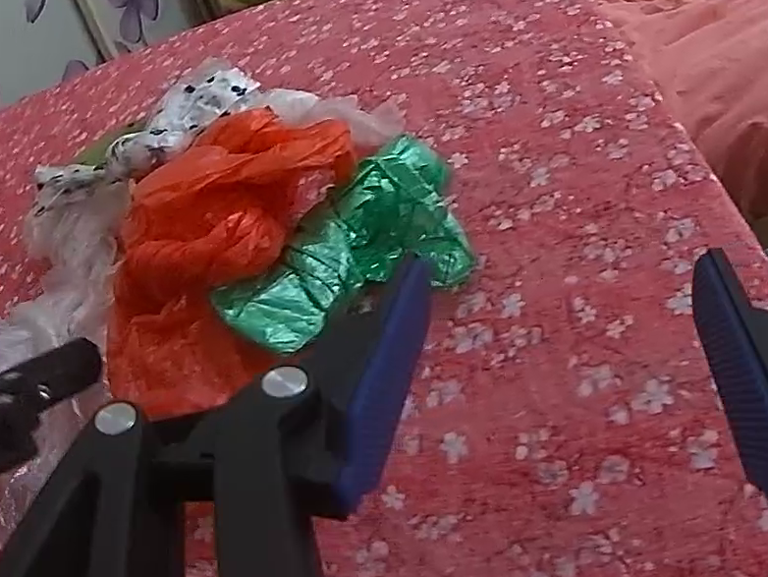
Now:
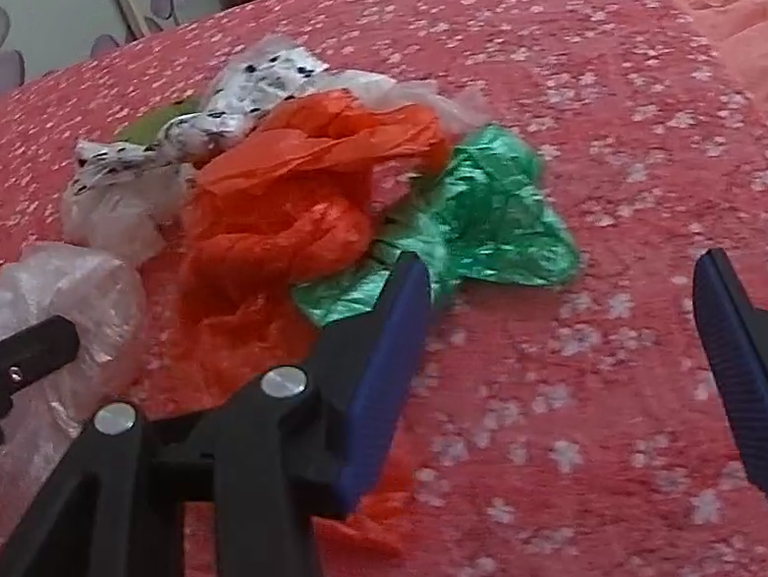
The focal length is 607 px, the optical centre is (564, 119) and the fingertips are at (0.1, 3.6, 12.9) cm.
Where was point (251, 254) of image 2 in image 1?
[172, 260]
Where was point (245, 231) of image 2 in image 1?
[168, 239]
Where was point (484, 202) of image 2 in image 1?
[392, 210]
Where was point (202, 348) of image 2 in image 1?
[131, 345]
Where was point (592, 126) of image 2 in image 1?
[502, 134]
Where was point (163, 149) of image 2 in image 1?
[111, 167]
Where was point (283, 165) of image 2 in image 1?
[204, 179]
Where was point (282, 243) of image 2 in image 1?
[199, 249]
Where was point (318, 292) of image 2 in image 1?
[233, 294]
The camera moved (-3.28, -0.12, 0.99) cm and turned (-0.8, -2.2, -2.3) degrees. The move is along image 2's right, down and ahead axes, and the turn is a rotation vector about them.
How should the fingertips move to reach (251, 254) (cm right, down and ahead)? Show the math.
Match in image 1: (172, 260)
Lens distortion: too large to triangulate
Estimated depth: about 17.1 cm
Right of the camera: about -10.0 cm
Down from the camera: about 4.3 cm
Offset = (right, down, depth) - fingertips = (-10.0, 4.3, 17.1) - (0.1, 3.6, 12.9) = (-10.1, 0.7, 4.2) cm
Would closing now pinch that exact spot? no
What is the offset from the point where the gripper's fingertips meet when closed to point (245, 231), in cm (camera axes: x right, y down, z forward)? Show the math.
Match in image 1: (168, 239)
Lens distortion: too large to triangulate
Estimated depth: about 18.2 cm
Right of the camera: about -10.8 cm
Down from the camera: about 3.8 cm
Offset = (right, down, depth) - fingertips = (-10.8, 3.8, 18.2) - (0.1, 3.6, 12.9) = (-10.9, 0.2, 5.3) cm
Would closing now pinch that exact spot? no
